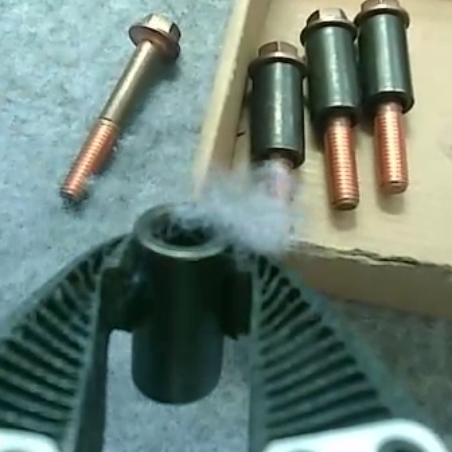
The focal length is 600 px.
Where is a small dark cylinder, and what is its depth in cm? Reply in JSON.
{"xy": [178, 338], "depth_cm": 11.6}
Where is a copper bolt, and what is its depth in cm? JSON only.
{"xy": [154, 35], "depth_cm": 22.0}
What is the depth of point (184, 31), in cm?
23.9
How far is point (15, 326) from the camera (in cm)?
9.4
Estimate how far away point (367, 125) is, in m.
0.215
